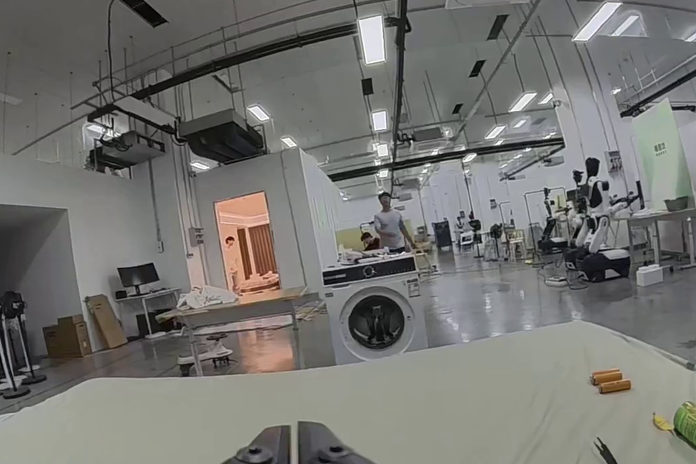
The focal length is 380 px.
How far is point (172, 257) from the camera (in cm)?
714.4
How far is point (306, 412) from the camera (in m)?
0.906
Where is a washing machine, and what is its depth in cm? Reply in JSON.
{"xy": [374, 295], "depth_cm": 230.0}
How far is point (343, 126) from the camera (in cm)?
883.1
